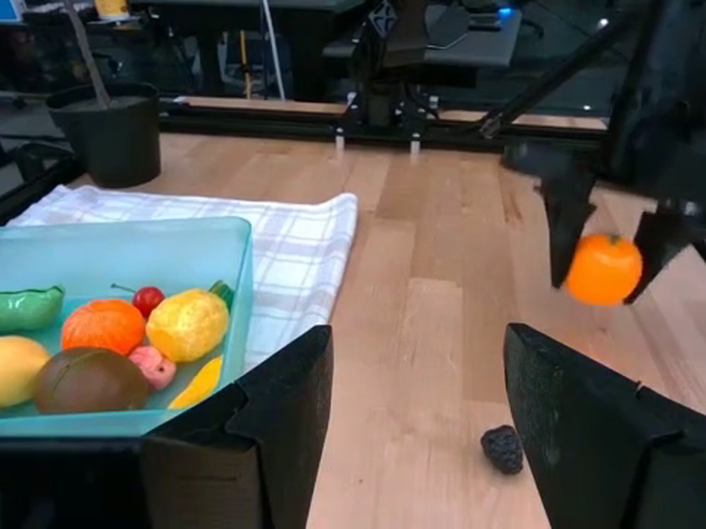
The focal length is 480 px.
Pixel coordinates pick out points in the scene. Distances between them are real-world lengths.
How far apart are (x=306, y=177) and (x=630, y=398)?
0.559 meters

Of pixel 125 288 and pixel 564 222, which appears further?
pixel 125 288

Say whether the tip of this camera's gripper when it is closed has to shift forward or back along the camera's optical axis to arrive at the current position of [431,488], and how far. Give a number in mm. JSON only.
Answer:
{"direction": "forward", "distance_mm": 157}

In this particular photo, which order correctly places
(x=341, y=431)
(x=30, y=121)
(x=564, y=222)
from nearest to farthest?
(x=341, y=431) < (x=564, y=222) < (x=30, y=121)

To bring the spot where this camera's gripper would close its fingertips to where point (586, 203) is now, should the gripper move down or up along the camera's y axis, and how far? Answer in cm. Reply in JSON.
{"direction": "up", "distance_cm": 6.2}

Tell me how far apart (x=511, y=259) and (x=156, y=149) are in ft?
1.437

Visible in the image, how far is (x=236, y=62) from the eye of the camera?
2401mm

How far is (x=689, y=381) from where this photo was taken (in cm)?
32.6

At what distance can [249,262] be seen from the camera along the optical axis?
1.141ft

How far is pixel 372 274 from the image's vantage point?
434mm

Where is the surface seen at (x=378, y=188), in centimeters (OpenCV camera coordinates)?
(3.1, -9.1, 57.5)

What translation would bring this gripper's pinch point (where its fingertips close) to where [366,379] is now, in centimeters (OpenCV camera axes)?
(-0.4, 6.1, 22.3)

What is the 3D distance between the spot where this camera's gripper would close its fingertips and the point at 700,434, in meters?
0.059

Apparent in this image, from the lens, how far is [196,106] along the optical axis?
0.776 m

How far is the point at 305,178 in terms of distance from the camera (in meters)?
0.599

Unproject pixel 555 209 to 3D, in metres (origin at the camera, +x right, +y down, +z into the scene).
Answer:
(0.145, -0.040, 0.337)

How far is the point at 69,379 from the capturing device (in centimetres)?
27.1

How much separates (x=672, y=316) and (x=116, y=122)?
58.2 cm

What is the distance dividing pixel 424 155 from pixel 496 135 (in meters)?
0.104

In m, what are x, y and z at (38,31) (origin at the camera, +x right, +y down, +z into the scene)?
(-1.202, -0.893, 1.853)

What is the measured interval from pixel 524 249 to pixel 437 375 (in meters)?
0.196

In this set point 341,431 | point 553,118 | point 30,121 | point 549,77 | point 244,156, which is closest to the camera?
point 341,431

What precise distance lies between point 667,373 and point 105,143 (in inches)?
23.15

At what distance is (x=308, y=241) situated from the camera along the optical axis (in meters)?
0.470

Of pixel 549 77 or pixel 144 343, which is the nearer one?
pixel 144 343

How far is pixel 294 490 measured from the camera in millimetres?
77

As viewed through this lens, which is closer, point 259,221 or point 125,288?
point 125,288
